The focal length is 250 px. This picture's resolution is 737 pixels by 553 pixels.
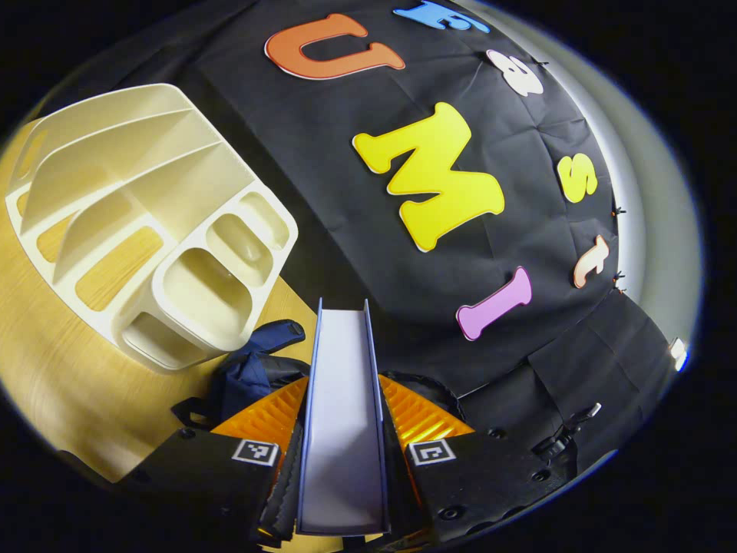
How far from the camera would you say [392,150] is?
467 mm

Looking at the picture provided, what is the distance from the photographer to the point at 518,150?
48.7cm

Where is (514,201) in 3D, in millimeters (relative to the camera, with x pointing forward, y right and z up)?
(563, 415, 237)

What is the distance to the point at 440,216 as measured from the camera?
559 mm

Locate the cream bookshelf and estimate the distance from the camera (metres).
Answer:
(149,230), 0.254 metres

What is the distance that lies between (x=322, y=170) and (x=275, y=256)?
299 mm

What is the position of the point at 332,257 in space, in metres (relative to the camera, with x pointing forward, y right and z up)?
(0.564, -0.083, 0.050)

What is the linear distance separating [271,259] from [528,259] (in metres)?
0.680

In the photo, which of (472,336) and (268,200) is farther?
(472,336)

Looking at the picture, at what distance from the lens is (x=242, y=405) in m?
0.228

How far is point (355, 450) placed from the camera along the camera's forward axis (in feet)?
0.255

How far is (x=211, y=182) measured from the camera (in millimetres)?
252

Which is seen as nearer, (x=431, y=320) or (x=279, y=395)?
(x=279, y=395)

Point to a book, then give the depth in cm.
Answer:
(342, 430), 8.7 cm

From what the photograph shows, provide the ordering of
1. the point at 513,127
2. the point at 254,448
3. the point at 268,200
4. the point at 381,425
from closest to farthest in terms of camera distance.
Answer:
the point at 254,448
the point at 381,425
the point at 268,200
the point at 513,127

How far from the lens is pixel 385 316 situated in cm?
65.2

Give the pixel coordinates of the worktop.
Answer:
[49,369]

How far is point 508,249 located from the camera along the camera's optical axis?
0.606m

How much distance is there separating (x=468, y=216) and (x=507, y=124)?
1.102 ft

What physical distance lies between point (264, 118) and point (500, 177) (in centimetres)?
59.0
